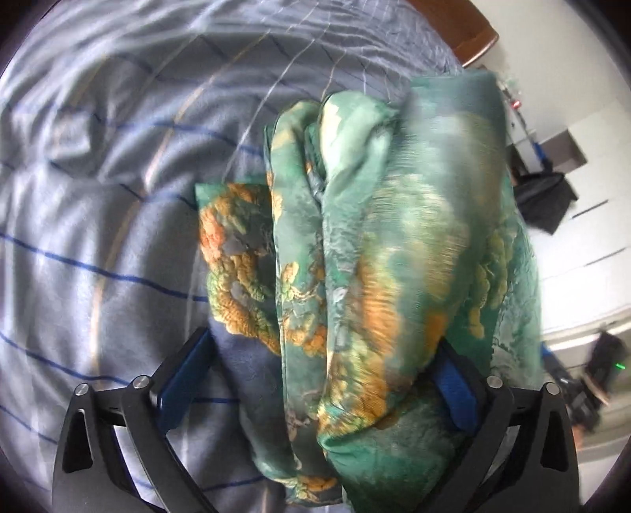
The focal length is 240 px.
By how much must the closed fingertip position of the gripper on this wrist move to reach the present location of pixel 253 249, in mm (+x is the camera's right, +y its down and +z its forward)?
(-28, -41, -20)

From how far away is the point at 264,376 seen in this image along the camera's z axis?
97mm

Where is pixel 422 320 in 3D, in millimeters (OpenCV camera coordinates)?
(33, 18, 70)

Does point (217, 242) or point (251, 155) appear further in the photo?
point (251, 155)

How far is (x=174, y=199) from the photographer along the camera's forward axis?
10.4 centimetres

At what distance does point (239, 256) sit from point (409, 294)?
0.241 feet

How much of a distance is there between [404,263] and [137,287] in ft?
0.352

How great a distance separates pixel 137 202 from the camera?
9.6cm

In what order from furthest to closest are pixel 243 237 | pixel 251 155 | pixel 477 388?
pixel 251 155 > pixel 243 237 > pixel 477 388

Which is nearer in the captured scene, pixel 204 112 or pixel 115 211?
pixel 115 211

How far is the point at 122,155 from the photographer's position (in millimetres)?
94

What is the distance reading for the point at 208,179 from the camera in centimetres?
11.5

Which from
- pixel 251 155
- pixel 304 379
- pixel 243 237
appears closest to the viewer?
pixel 304 379

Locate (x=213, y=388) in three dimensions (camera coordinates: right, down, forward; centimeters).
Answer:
(-4.4, 5.3, 8.8)

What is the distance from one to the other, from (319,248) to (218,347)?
0.060m

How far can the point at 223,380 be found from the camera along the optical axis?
0.091 meters

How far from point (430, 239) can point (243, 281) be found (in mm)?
77

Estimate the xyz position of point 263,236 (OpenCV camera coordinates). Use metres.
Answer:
(-0.025, -0.013, 0.115)

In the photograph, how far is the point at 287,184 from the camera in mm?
106

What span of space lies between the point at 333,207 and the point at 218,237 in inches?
2.07

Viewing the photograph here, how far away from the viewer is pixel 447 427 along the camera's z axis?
0.220ft

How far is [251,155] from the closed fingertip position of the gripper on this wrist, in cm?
10.5

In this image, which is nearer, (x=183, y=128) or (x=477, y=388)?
(x=477, y=388)

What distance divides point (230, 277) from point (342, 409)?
7.0 centimetres

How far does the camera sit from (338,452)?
69mm

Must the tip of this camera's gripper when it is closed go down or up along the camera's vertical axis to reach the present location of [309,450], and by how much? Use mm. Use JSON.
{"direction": "down", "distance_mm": 44}

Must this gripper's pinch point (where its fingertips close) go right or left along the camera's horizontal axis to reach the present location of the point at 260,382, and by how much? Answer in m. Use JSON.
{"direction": "left", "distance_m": 0.024}
